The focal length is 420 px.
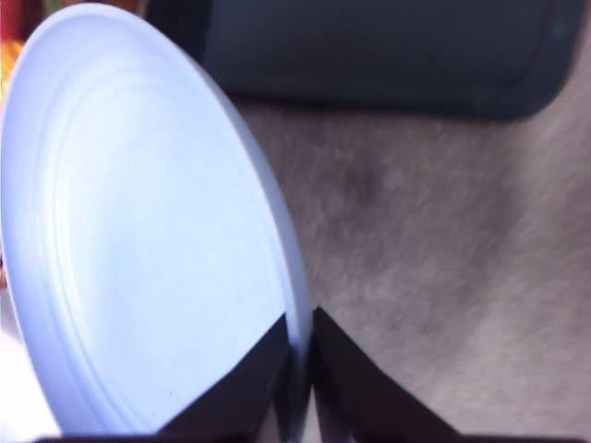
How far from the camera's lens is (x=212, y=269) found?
14.6cm

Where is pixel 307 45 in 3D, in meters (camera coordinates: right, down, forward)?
(0.002, -0.096, 0.230)

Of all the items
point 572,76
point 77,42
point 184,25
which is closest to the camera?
point 77,42

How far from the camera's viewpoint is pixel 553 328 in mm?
166

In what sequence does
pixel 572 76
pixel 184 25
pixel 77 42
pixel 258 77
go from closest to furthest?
pixel 77 42 < pixel 572 76 < pixel 258 77 < pixel 184 25

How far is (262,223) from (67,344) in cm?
17.6

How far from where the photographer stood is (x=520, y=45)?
17.8cm

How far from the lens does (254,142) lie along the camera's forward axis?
95 millimetres

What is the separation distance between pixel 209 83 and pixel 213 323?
0.088 m

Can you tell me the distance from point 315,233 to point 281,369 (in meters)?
0.139

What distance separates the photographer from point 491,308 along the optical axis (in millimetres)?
177

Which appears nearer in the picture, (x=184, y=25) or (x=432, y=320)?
(x=432, y=320)

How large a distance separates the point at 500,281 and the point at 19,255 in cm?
22.9

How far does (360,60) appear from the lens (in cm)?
21.4

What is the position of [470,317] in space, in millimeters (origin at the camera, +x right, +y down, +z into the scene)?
(72, 42, 181)

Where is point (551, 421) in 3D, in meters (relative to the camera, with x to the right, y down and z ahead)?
(0.097, 0.078, 0.163)

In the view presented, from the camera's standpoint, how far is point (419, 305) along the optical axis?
7.55 inches

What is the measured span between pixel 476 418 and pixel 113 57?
0.199 metres

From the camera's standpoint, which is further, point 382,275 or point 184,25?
point 184,25

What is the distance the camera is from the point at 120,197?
17.9cm

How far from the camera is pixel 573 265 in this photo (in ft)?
0.539

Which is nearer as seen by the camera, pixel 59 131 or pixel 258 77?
pixel 59 131

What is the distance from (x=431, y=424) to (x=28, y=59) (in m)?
0.181
